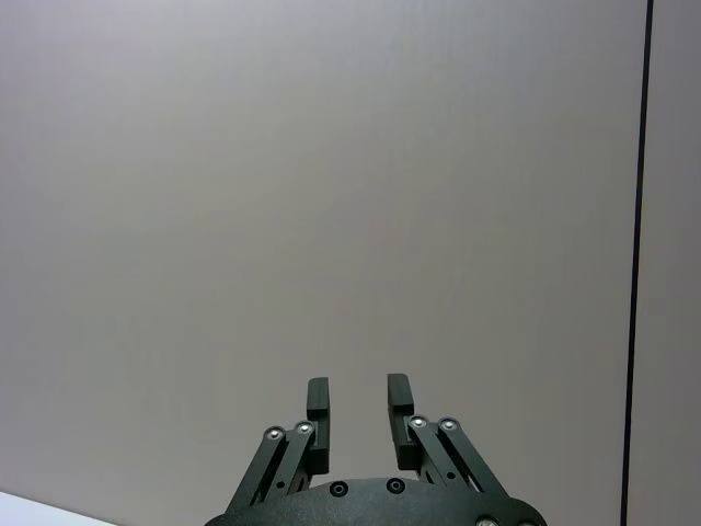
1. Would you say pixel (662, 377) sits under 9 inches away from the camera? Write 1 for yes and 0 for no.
0
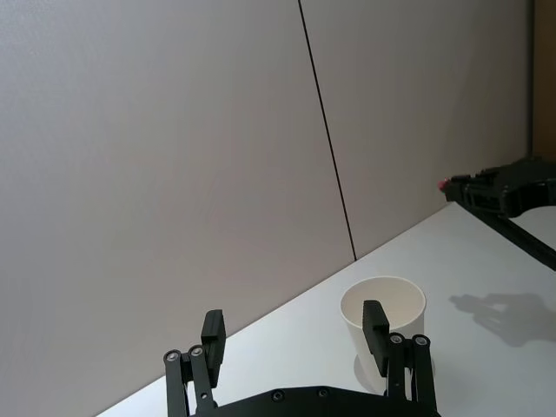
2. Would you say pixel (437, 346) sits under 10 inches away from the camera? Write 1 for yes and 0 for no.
0
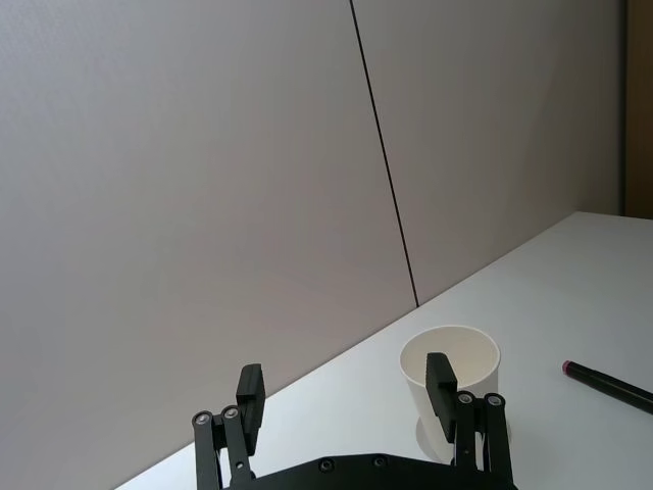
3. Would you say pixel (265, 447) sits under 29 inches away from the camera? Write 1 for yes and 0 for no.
1
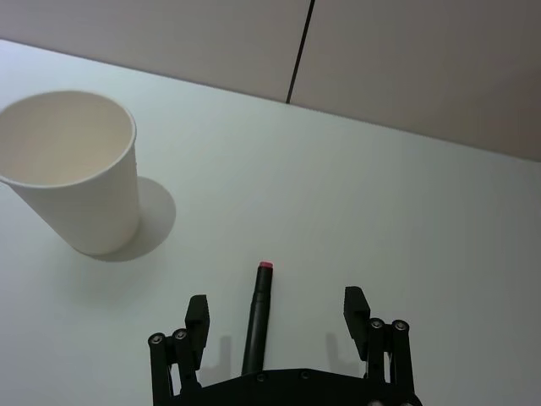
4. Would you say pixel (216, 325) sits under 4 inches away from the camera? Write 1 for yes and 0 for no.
0
